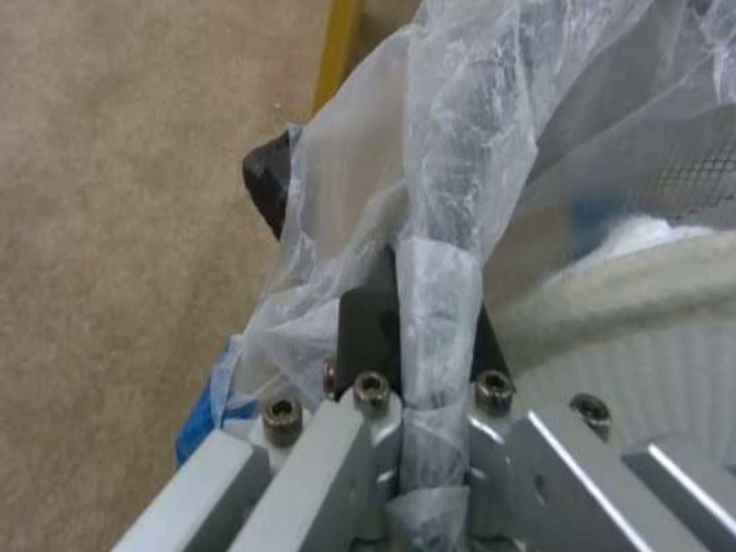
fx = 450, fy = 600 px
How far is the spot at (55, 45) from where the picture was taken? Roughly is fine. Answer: 22 inches
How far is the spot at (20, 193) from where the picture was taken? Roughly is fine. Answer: 17 inches
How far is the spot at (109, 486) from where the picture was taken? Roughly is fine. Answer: 13 inches
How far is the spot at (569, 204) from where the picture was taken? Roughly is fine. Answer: 7 inches
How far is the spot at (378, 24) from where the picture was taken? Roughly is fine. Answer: 33 inches
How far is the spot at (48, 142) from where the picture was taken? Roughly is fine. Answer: 19 inches
